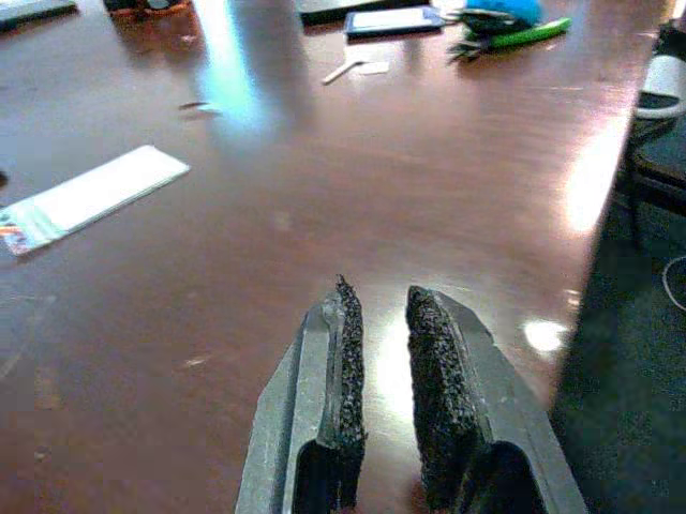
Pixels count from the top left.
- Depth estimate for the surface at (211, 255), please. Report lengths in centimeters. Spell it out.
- twenty centimetres
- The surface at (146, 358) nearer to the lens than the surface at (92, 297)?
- yep
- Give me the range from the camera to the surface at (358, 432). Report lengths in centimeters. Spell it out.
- seven centimetres
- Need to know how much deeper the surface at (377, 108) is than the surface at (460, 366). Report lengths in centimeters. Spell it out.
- twenty-two centimetres
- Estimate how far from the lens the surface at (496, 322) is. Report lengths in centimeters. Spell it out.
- fifteen centimetres
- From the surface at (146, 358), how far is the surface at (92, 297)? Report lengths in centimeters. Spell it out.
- five centimetres
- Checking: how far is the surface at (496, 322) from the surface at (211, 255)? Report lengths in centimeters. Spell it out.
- thirteen centimetres
